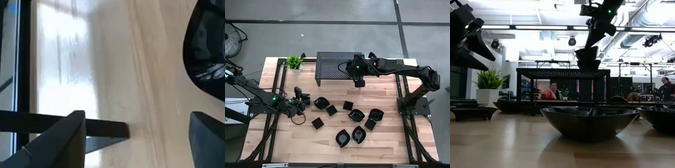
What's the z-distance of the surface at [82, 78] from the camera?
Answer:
The distance from the camera to the surface at [82, 78] is 371 mm.
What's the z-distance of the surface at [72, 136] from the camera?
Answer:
The distance from the camera to the surface at [72, 136] is 84 mm.
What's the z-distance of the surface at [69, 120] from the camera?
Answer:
The distance from the camera to the surface at [69, 120] is 96 mm.
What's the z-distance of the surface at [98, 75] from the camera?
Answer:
The distance from the camera to the surface at [98, 75] is 345 mm.
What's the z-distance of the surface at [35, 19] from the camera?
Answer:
The distance from the camera to the surface at [35, 19] is 530 mm.
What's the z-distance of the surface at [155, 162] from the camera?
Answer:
The distance from the camera to the surface at [155, 162] is 258 mm.
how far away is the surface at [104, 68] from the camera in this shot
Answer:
The distance between the lens and the surface at [104, 68] is 339 mm.
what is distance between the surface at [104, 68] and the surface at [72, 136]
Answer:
The distance separating the surface at [104, 68] and the surface at [72, 136] is roughly 258 mm.
